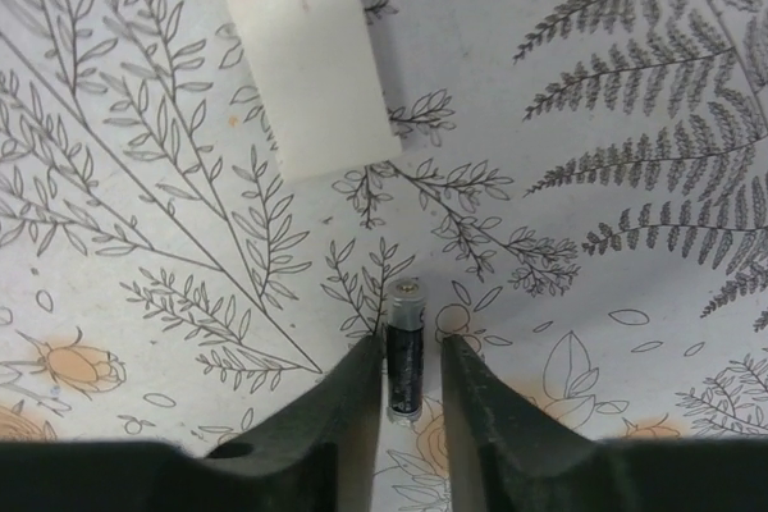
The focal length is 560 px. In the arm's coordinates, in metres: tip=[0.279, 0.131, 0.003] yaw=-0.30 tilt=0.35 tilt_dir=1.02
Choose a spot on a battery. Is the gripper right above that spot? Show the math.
Battery: pixel (406, 291)
Spot straight below the gripper: (410, 345)
Error right in the picture ≈ -0.001 m
Error up in the picture ≈ 0.016 m
Picture right, in the arm's axes = (cos(yaw), sin(yaw)) = (cos(-0.30), sin(-0.30)) = (0.955, -0.296)
Picture up, in the arm's axes = (-sin(yaw), cos(yaw)) = (0.296, 0.955)
Move = error right * picture right + error up * picture up = -0.001 * (0.955, -0.296) + 0.016 * (0.296, 0.955) = (0.004, 0.016) m
Goal = tip + move = (0.279, 0.131) + (0.004, 0.016) = (0.283, 0.147) m
Distance to move = sqrt(0.004^2 + 0.016^2) = 0.016 m
Lined up (within 0.02 m)? 0.016 < 0.02, so yes
